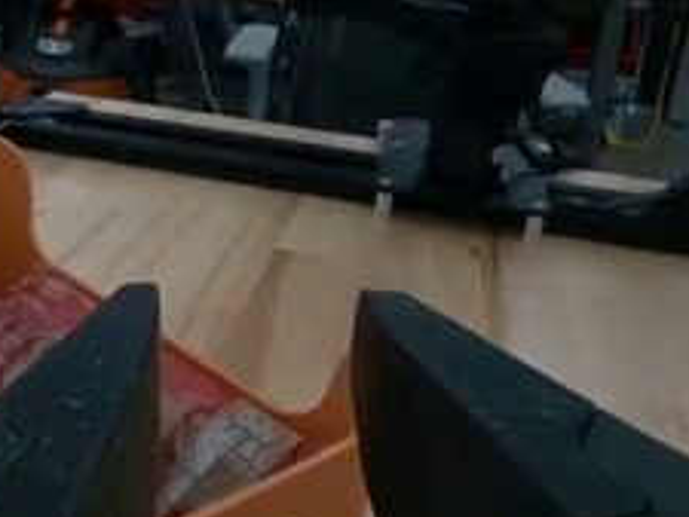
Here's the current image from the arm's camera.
### the depth at the spot at pixel (176, 4)?
299.5 centimeters.

### How far from the camera would you say the spot at pixel (237, 325) is?
56.2 centimeters.

### Is the spot at pixel (537, 362) further back in the scene than the spot at pixel (283, 426)? True or false?
True.

### Along the viewing direction, how far away is the spot at pixel (310, 166)?
80.0 centimeters.

### Distance of the spot at pixel (448, 426) from the lens?
8.2 centimeters.

### Quick check: how far is the spot at pixel (537, 362) from the spot at pixel (448, 426)?
50.7 centimeters.

### What's the z-distance of the spot at pixel (687, 270) from the camera?
73.5 centimeters.

